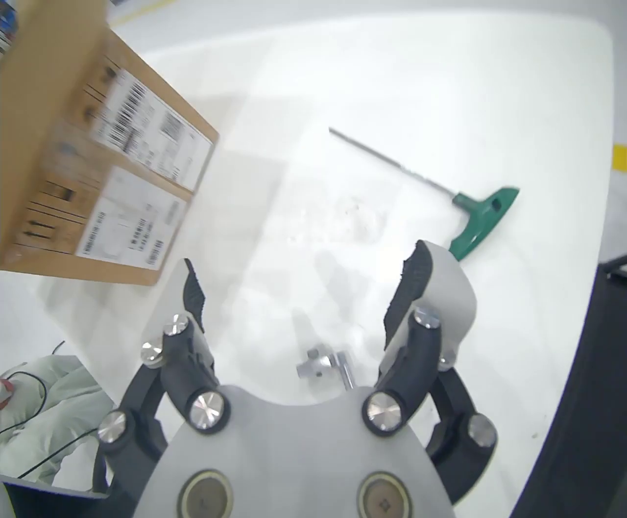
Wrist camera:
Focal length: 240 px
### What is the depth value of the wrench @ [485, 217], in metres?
0.173m.

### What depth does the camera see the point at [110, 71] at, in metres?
0.201m.

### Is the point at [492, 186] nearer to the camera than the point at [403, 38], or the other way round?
The point at [492, 186].

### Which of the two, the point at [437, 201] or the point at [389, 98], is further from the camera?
The point at [389, 98].

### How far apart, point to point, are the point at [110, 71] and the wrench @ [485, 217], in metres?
0.354m.

